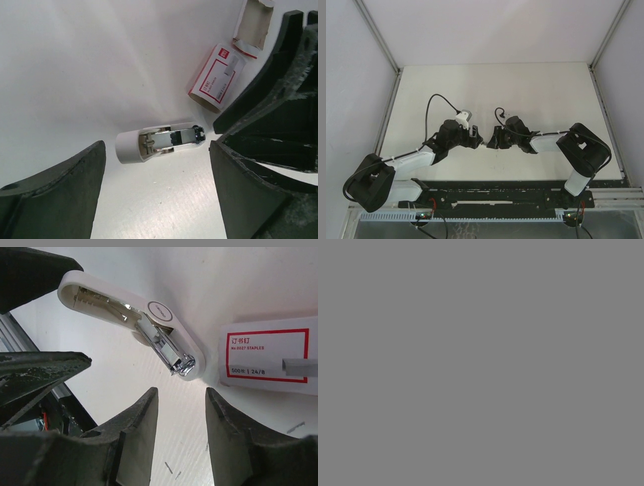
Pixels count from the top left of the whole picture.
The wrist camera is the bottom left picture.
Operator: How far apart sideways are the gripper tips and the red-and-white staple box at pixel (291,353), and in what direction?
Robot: Probably 2.1 inches right.
